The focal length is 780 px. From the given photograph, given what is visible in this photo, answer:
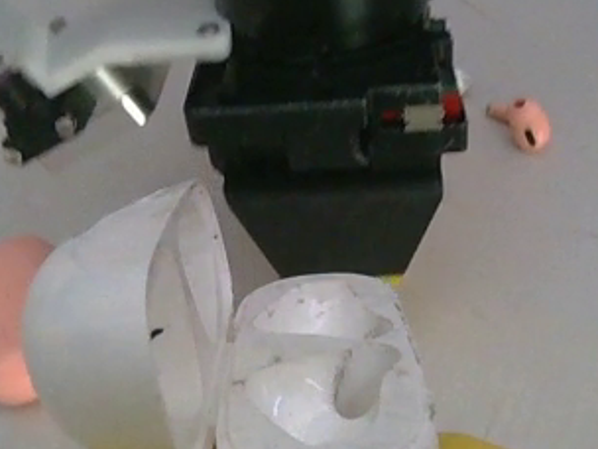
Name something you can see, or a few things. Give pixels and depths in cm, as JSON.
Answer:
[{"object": "open white case", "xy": [325, 436], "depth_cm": 6.6}]

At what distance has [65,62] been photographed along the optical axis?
0.652ft

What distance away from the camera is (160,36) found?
0.642 ft

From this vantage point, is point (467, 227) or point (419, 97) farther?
point (467, 227)

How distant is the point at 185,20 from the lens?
0.653 ft

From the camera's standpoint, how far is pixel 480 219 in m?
0.29

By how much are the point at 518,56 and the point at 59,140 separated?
0.738 ft

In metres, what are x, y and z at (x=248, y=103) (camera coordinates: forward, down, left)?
(0.176, -0.028, 0.011)

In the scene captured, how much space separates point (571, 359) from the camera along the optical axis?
245 mm

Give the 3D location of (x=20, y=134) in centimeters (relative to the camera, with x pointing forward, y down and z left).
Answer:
(20.7, -2.4, 7.4)

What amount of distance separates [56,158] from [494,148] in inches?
6.93

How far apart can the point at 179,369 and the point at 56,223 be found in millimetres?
247

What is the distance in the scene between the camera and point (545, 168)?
303mm

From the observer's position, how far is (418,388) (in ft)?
0.23

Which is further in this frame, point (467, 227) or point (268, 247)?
point (467, 227)

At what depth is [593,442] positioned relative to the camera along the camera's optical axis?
0.23m

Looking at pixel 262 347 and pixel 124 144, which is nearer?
pixel 262 347
